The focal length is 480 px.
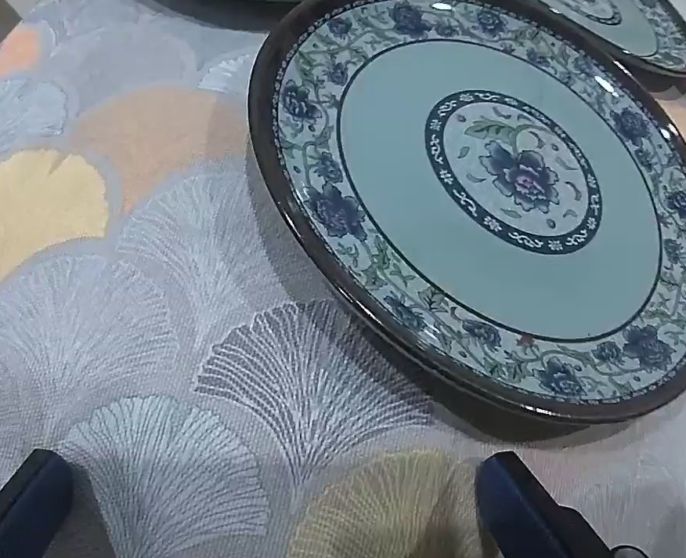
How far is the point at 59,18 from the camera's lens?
160 millimetres

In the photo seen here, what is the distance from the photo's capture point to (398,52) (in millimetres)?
163

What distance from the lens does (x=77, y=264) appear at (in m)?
0.12

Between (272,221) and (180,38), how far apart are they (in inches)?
3.66

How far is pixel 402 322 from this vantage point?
0.354ft

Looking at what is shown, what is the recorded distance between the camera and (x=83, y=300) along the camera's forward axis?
114mm

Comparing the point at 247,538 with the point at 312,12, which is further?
the point at 312,12

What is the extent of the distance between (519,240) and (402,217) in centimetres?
3.8

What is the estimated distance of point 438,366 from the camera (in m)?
0.10

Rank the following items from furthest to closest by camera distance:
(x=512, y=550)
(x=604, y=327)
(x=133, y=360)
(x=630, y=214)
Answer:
(x=630, y=214), (x=604, y=327), (x=133, y=360), (x=512, y=550)

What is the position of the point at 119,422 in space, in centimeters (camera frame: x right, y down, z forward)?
(-5.3, 3.4, 10.3)

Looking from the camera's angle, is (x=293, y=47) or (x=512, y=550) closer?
(x=512, y=550)

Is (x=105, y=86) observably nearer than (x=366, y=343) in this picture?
No

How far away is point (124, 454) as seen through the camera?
100 millimetres

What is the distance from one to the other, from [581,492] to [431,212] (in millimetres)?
92

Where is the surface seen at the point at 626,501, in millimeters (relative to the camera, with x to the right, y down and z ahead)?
(87, 62, 113)

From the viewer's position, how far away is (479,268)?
136 mm

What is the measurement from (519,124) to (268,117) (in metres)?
0.10

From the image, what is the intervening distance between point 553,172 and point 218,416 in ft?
0.44

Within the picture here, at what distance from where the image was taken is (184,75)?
0.15m

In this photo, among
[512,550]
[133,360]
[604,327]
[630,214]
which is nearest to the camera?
[512,550]

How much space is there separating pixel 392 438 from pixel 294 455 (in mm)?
24

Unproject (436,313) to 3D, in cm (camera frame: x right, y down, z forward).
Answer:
(2.4, 0.8, 12.1)
